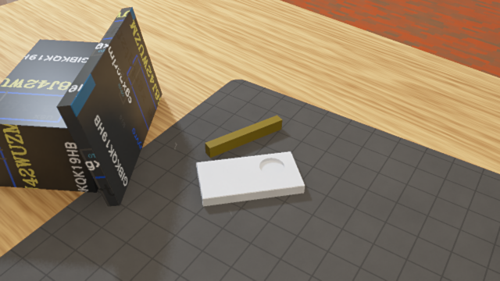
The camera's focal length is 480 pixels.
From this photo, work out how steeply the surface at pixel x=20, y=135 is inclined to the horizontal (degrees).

90

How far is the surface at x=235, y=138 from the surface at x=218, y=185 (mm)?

60

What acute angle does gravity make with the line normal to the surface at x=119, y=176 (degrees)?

79

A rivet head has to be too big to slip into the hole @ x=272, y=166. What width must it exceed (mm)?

22

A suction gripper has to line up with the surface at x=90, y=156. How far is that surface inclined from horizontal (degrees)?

90

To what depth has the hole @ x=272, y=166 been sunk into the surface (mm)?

3

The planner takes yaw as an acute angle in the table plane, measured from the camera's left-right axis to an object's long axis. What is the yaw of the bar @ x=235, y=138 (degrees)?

34

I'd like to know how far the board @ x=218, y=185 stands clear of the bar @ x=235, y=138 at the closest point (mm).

13

